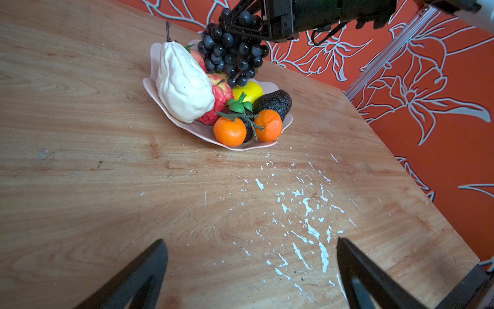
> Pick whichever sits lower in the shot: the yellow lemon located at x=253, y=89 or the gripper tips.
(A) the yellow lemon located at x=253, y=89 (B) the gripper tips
(B)
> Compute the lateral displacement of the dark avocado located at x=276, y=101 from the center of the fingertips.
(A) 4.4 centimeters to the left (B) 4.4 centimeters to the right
(B)
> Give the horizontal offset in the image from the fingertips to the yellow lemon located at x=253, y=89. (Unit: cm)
0.6 centimeters to the right
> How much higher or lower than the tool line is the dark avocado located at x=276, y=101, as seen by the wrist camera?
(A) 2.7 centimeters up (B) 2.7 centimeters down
(A)
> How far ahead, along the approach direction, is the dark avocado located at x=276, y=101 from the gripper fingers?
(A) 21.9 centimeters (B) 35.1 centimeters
(A)
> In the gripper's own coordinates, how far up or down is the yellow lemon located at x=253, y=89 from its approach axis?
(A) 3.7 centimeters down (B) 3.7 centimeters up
(B)
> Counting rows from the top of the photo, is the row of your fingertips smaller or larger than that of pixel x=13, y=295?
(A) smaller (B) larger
(A)
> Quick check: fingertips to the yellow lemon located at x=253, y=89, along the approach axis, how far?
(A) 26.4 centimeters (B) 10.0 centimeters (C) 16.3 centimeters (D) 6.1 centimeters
(A)
